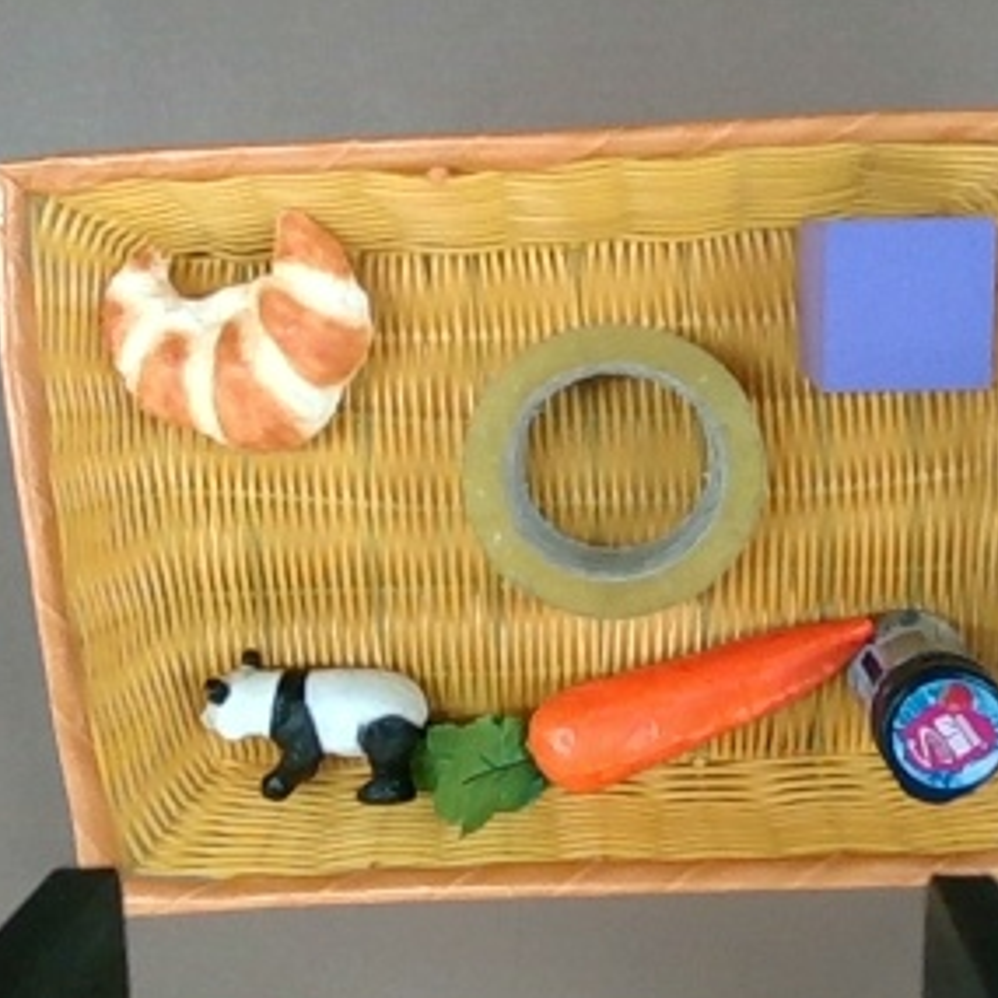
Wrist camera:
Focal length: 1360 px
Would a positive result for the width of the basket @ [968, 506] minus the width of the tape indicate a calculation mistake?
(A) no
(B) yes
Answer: A
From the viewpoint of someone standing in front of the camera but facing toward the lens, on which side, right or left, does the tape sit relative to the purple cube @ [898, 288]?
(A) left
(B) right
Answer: B
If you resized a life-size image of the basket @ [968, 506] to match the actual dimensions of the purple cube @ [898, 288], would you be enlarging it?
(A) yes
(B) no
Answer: B
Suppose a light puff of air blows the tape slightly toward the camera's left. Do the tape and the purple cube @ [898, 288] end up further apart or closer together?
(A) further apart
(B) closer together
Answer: A
